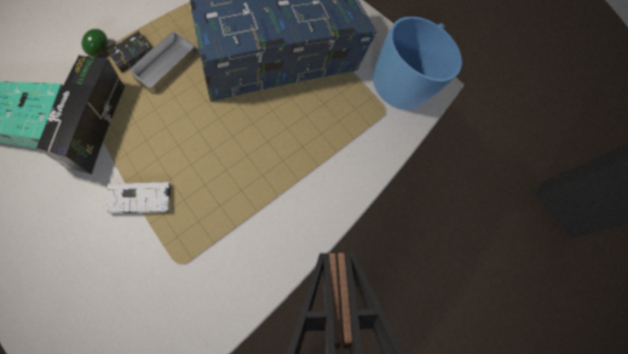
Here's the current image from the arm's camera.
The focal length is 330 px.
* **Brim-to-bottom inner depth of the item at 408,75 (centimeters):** 8.5 cm
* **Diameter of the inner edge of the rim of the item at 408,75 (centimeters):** 9.1 cm
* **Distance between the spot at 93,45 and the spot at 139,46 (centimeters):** 6.5 cm
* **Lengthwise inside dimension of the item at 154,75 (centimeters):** 7.8 cm
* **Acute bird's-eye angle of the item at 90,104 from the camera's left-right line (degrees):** 81°
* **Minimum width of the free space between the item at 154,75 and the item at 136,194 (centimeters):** 11.7 cm
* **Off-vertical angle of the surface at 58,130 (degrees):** 90°
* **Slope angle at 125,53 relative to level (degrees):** 1°
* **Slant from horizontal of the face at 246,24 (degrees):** 0°
